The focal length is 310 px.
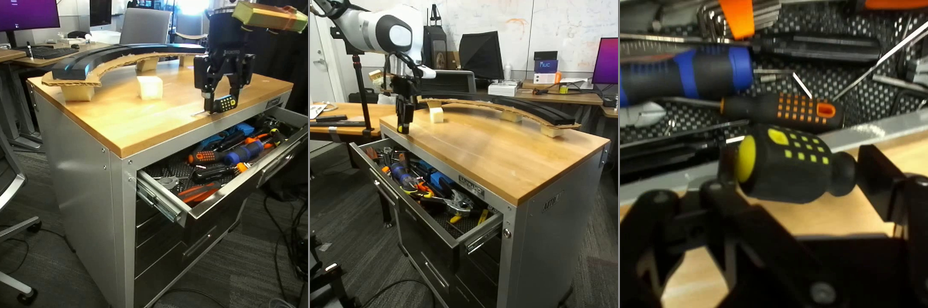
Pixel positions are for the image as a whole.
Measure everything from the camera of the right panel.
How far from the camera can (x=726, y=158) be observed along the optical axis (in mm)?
149

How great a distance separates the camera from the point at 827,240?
0.314ft

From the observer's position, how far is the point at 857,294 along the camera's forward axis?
0.251 ft

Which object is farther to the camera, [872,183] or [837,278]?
[872,183]

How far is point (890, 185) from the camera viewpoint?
0.443 feet

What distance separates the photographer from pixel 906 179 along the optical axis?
13.2 cm

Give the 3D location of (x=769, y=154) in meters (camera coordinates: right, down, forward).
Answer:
(-0.002, 0.000, 0.141)

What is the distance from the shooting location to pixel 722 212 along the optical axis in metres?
0.10

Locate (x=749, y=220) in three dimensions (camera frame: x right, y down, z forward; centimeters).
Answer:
(-0.7, 2.0, 9.3)

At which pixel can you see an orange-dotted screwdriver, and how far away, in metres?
(779, 112), 0.266 metres

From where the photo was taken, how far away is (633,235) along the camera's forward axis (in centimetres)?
9.2

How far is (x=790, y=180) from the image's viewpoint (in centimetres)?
14.7

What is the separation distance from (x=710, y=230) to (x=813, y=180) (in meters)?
0.06

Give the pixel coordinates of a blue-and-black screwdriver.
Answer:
[676,77]

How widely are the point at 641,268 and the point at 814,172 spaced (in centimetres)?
8.9

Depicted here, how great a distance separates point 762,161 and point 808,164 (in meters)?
0.02

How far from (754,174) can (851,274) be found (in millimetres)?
71

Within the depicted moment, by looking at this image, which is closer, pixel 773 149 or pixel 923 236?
pixel 923 236

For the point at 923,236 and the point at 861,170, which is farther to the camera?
the point at 861,170
